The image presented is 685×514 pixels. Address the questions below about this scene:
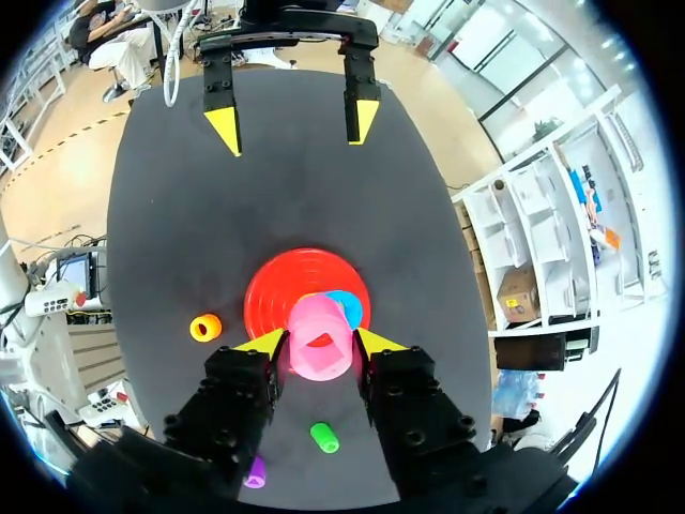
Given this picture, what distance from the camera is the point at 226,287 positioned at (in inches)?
10.84

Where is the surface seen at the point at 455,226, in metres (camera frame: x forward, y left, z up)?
(0.451, -0.284, 0.054)

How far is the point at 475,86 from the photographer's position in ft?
8.105

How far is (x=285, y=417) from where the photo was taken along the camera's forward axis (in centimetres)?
25.2

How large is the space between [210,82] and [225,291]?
0.244 metres

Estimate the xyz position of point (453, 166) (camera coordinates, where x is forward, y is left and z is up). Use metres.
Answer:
(1.701, -1.106, 0.747)

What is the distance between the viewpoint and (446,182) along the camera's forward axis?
1.579m

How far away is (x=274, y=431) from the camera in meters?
0.240

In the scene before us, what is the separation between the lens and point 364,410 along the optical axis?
0.289 m

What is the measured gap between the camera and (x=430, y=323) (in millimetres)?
366

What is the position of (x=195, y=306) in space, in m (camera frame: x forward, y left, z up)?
(0.254, 0.176, -0.074)

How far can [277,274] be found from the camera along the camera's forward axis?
280 millimetres

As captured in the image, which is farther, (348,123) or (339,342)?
(348,123)

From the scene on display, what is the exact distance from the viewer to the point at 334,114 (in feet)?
1.375

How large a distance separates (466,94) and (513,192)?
10.026ft

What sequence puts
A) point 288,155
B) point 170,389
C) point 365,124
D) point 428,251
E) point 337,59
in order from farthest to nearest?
point 337,59 → point 428,251 → point 288,155 → point 170,389 → point 365,124

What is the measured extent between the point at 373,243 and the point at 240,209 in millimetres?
214

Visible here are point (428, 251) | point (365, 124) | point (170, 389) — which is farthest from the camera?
point (428, 251)

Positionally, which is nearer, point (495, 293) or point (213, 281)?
point (213, 281)

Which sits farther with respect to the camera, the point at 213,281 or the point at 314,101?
the point at 314,101

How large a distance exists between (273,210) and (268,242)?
50 mm

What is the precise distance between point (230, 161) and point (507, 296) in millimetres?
1700

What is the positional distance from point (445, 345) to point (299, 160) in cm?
43.4
